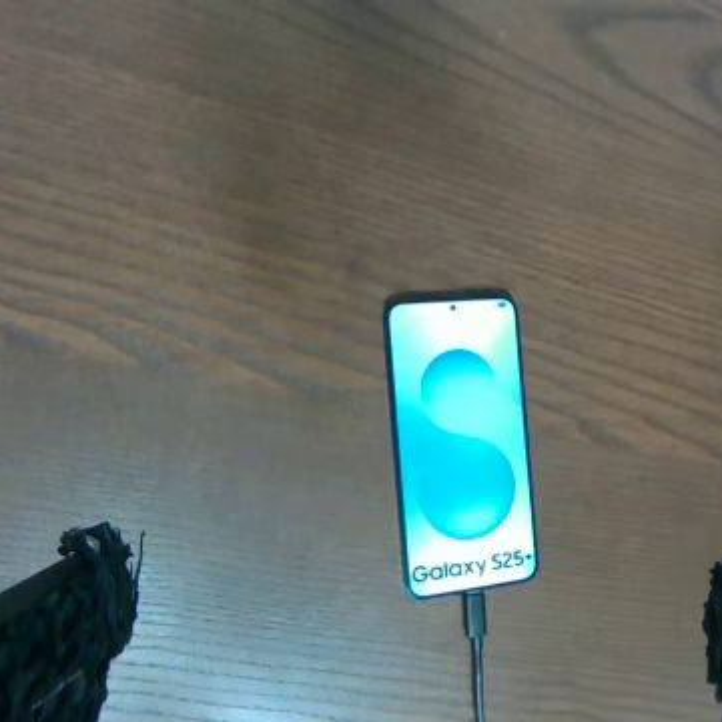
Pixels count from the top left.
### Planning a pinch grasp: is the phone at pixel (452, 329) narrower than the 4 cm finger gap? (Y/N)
N.

